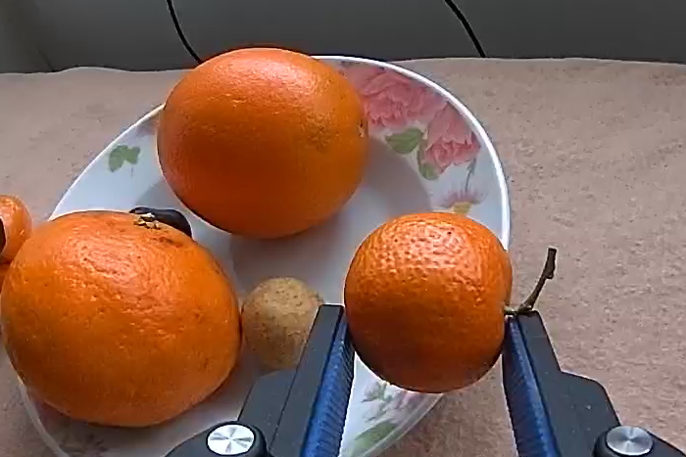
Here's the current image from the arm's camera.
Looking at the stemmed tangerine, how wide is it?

3.0 cm

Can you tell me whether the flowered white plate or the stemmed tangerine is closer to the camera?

The stemmed tangerine

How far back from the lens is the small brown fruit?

16.4 cm

